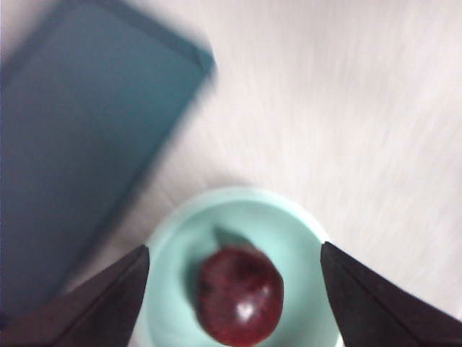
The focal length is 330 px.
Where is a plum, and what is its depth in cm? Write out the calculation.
Location: (240, 295)
Edges: (198, 292), (283, 298)
Size in pixels = √((283 − 198)² + (298 − 292)²) = 85 px
Real size ≈ 5.2 cm
Distance from the camera = focal length × real size ÷ size in pixels = 330 × 5.2 ÷ 85 = 20.2 cm
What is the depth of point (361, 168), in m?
0.266
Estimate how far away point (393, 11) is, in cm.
30.2
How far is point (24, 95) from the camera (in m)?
0.267
